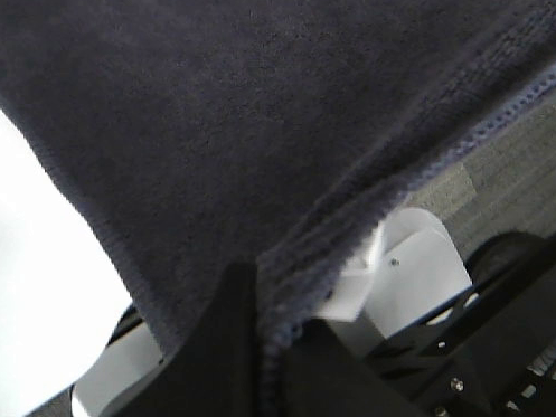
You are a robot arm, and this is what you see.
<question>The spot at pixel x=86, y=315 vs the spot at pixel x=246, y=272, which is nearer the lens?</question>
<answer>the spot at pixel x=246, y=272</answer>
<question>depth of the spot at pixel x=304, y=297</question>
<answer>91mm</answer>
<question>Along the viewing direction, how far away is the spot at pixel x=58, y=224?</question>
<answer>328mm</answer>
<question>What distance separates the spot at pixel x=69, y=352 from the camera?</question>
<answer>339mm</answer>
